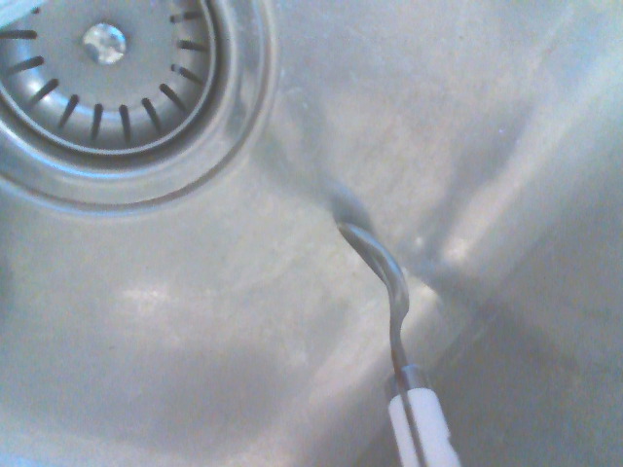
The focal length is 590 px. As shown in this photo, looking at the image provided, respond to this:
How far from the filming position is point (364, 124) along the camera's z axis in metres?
0.20

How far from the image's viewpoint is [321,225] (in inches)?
8.32

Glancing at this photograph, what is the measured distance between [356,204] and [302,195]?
0.02m

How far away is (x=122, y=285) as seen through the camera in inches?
8.18

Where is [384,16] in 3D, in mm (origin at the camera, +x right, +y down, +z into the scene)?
(22, -66, 184)

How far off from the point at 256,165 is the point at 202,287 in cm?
5.0

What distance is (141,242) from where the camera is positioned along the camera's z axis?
0.664 ft

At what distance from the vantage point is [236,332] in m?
0.22

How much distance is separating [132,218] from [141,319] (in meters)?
0.04

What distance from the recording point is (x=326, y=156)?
20.1 cm

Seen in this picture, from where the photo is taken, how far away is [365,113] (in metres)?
0.20

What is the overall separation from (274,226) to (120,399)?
3.59 inches

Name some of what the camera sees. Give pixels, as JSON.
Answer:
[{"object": "spoon", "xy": [389, 283]}, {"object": "round drain", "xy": [98, 90]}]

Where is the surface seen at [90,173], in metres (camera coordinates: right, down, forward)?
(-0.070, -0.017, 0.187)

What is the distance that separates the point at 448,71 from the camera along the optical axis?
0.640 feet
